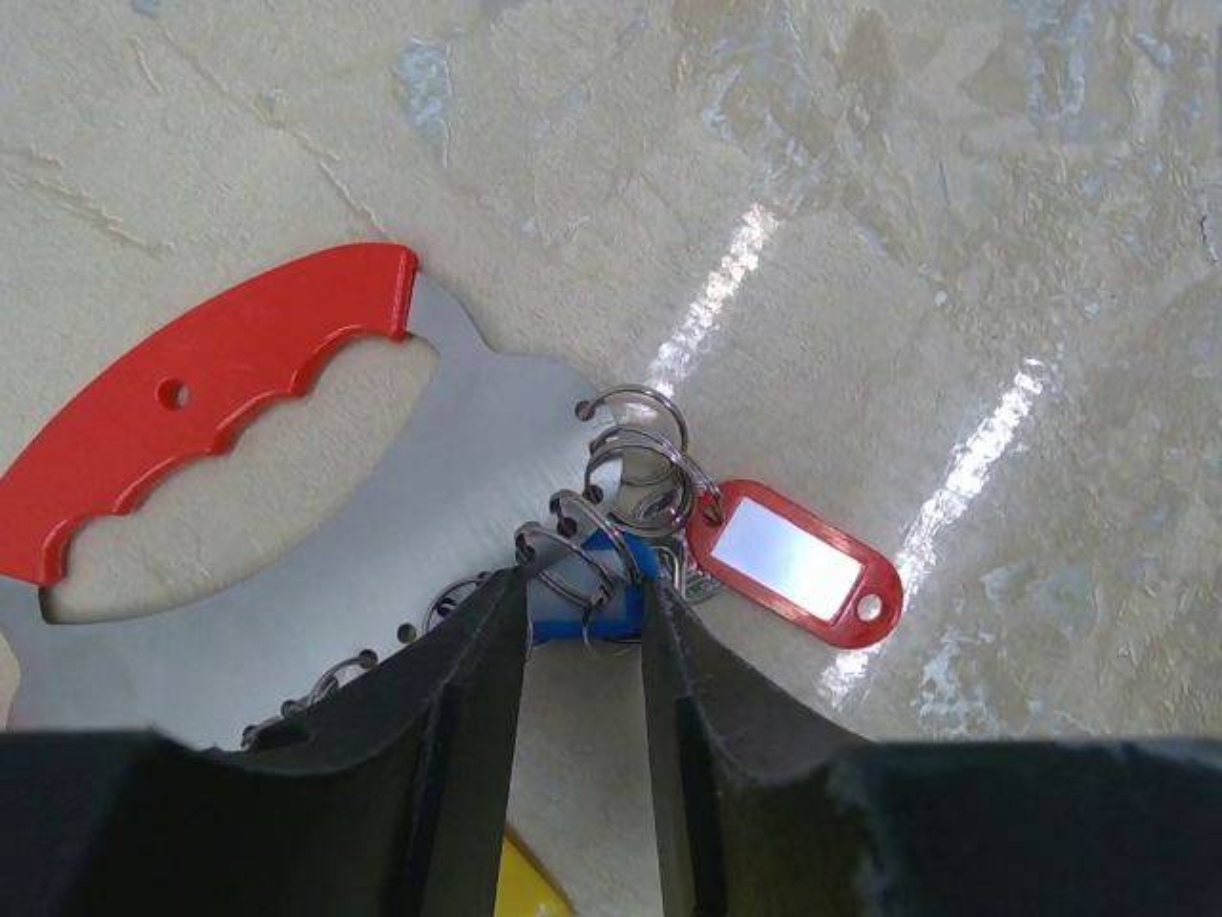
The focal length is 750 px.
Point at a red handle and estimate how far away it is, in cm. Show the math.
Pixel: (210, 428)
Edges: (151, 334), (230, 446)
Size in pixels = sqrt((230 - 151)^2 + (446 - 334)^2) = 137 px
Physical size: about 3.0 cm
Depth = focal length * physical size / size in pixels = 750 * 3.0 / 137 = 16.4 cm
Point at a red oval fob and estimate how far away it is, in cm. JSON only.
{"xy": [793, 556], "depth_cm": 15.7}
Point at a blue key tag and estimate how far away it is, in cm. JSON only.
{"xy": [583, 598], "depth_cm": 15.8}
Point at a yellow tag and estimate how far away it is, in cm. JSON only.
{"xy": [526, 889], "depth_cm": 16.0}
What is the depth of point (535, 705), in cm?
16.2
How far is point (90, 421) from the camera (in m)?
0.16
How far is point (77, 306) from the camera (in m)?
0.17
